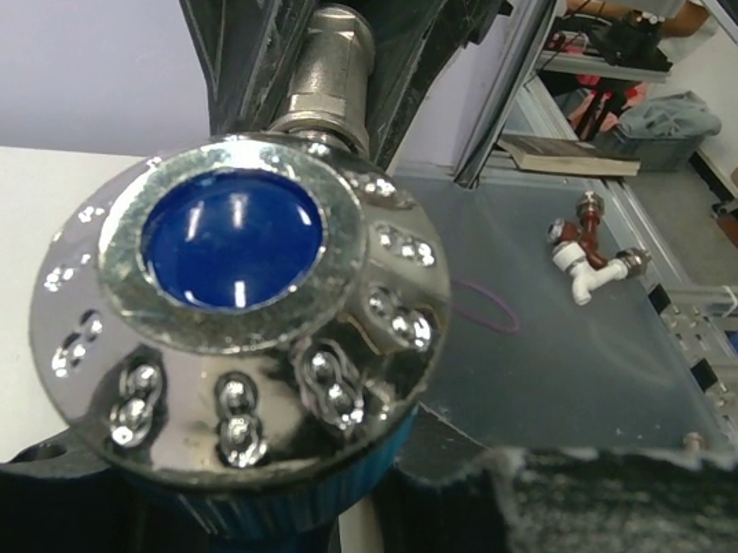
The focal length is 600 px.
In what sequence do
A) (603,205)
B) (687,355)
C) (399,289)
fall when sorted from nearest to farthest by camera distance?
(399,289)
(687,355)
(603,205)

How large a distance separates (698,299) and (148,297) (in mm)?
901

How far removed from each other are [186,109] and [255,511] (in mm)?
811

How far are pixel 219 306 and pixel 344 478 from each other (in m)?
0.023

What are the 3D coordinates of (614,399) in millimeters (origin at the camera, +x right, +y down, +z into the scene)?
(278, 141, 716)

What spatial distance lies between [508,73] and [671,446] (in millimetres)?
483

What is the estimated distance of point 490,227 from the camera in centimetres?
87.0

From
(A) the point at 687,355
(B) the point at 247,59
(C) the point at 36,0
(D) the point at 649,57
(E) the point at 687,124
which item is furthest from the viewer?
(E) the point at 687,124

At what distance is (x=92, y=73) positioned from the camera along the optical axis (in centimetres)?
73.9

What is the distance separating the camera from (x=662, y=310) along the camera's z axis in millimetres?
828

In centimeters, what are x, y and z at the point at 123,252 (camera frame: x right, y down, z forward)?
(-2.9, -0.3, 6.8)

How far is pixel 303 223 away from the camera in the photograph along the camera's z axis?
2.79 inches

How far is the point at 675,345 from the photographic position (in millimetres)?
803

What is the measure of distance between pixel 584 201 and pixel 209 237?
0.902 m

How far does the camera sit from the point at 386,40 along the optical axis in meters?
0.160

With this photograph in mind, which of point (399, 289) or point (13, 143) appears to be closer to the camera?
point (399, 289)

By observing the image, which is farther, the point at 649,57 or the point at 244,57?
the point at 649,57

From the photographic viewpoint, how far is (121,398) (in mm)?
60

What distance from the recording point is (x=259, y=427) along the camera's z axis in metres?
0.059

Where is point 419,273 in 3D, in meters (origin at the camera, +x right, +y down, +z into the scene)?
(0.006, 0.000, 0.071)

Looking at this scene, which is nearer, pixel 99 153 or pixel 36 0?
pixel 36 0

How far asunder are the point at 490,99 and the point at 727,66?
2312 millimetres

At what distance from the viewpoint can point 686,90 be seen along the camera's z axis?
9.176 ft
